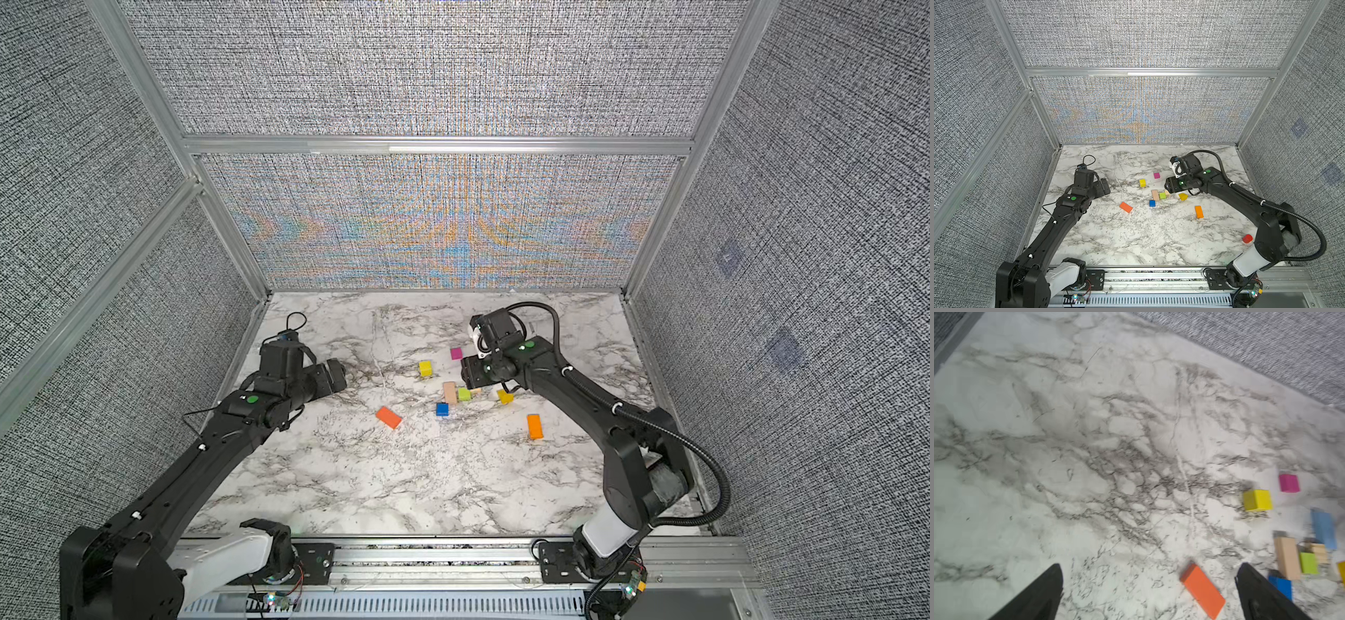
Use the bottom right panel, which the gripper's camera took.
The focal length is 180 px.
Query: Verify: width of the orange brick at (1203,591) > 8 centimeters?
Result: nope
Query: Distance of the orange brick at (1203,591) from the lens?
Result: 24.2 centimeters
